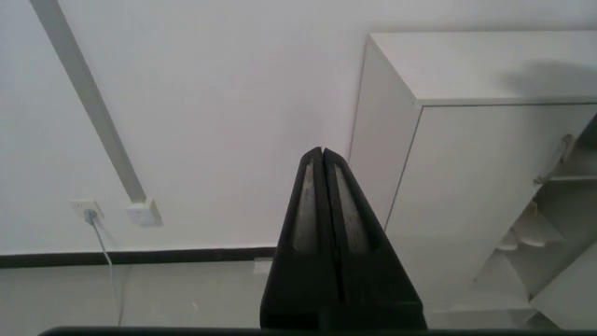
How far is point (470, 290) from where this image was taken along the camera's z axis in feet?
2.935

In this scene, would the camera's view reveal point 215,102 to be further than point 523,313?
No

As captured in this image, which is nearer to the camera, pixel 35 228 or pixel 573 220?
pixel 573 220

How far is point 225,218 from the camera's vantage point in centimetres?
95.3

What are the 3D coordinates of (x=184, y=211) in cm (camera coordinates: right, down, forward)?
(-34.3, 12.4, 92.2)

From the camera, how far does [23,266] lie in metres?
1.039

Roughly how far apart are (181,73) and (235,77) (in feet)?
0.376

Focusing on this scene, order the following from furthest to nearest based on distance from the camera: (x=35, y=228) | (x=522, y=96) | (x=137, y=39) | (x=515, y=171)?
(x=35, y=228)
(x=137, y=39)
(x=515, y=171)
(x=522, y=96)

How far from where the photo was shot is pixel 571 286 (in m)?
0.755

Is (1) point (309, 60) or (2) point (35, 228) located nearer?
(1) point (309, 60)

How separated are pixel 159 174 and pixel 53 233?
1.510ft

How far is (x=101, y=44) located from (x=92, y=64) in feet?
0.176

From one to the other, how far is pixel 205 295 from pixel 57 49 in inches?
31.15

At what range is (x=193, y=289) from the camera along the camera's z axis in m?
1.016

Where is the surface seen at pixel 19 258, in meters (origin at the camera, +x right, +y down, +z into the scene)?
(-0.937, 0.296, 1.010)

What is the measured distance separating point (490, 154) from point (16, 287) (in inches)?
55.74

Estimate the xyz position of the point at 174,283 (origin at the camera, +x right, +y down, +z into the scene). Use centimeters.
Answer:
(-41.6, 38.5, 102.8)

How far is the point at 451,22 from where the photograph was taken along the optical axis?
24.84 inches

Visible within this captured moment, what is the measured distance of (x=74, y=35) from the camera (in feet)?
1.941

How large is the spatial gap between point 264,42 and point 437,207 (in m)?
0.465

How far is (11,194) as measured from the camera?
0.838 meters

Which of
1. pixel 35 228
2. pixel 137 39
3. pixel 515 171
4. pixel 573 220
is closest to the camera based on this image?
pixel 515 171

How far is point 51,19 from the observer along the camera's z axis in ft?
1.859
